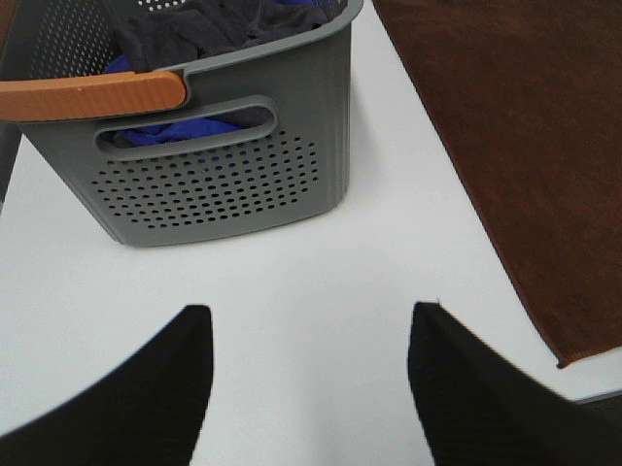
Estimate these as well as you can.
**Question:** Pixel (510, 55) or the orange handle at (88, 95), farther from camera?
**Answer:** pixel (510, 55)

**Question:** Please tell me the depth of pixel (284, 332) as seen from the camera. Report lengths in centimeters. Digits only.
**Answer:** 38.2

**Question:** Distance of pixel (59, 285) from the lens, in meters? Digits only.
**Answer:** 0.426

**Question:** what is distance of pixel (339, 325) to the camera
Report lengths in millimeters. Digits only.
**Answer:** 381

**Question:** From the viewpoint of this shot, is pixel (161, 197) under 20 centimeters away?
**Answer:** nope

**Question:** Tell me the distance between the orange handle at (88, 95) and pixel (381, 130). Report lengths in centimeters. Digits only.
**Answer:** 31.0

